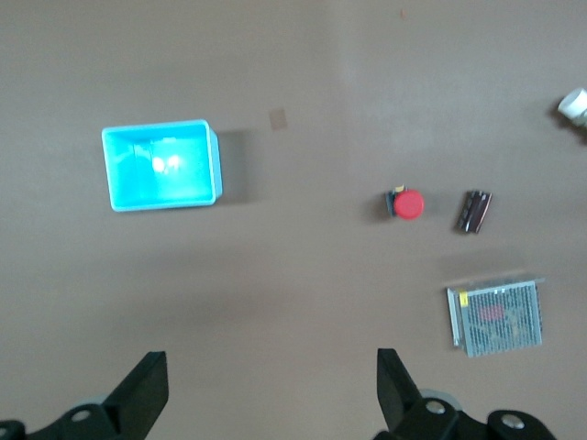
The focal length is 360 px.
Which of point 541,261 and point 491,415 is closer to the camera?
point 491,415

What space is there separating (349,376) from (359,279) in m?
0.161

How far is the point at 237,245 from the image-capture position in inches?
21.60

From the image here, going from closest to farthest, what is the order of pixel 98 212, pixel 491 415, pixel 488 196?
pixel 491 415 → pixel 488 196 → pixel 98 212

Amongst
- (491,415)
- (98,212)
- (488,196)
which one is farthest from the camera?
(98,212)

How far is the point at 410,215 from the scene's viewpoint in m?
0.459

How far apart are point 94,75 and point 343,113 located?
375mm

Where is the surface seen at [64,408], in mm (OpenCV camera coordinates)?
(-387, 308, 589)

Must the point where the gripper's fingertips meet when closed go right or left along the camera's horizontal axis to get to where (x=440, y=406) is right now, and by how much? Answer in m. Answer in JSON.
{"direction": "right", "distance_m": 0.053}

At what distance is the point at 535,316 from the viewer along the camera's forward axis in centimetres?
51.5

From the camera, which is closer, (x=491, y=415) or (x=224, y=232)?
(x=491, y=415)

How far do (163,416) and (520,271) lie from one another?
61.7cm

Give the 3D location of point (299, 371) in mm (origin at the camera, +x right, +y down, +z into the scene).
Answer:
(5, 238, 571)

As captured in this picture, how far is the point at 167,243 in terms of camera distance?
55.2cm

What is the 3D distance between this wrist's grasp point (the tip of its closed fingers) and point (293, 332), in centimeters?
41.4

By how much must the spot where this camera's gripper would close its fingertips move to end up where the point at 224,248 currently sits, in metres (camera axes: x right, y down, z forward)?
(-0.101, -0.024, 0.386)

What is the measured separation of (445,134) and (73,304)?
63.6 centimetres

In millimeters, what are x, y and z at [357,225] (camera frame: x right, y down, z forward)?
(92, 2, 539)

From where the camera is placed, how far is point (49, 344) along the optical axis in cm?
57.8

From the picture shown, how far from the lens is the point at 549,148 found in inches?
20.30

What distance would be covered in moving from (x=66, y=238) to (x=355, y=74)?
0.509m

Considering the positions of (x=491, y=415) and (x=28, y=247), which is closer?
(x=491, y=415)

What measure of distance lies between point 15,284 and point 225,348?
35.4 centimetres

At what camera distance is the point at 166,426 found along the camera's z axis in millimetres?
589

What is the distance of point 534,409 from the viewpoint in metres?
0.566

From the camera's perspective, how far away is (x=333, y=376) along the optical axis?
0.570m

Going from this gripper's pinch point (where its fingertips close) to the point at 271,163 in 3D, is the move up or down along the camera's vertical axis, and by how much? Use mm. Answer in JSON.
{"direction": "up", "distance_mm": 152}
